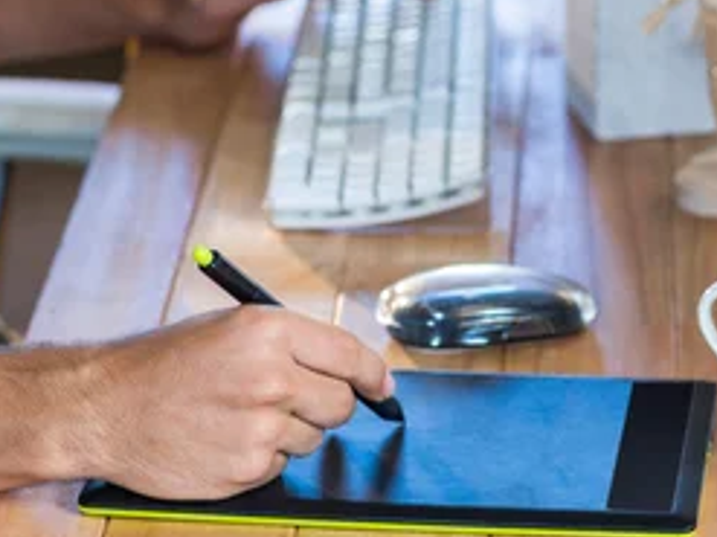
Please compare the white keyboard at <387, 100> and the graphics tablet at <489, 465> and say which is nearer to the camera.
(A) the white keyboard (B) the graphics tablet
B
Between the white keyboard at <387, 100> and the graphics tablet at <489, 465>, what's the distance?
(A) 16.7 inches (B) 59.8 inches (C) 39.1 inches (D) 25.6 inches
A
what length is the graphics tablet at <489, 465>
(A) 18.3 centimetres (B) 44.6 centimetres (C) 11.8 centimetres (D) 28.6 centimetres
D
